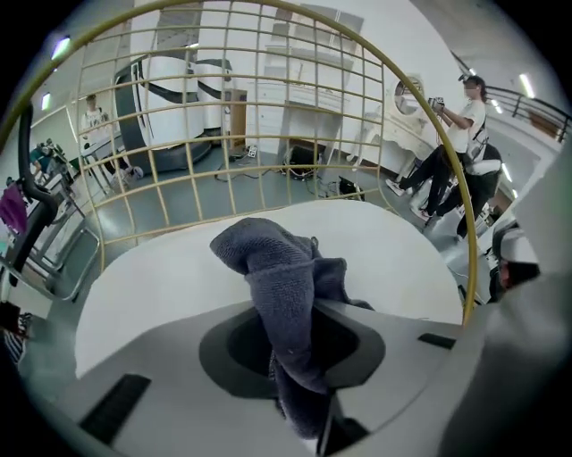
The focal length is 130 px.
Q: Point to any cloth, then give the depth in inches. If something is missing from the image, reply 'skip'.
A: (277, 267), 2.8 inches
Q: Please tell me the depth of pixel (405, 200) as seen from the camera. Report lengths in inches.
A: 53.8 inches
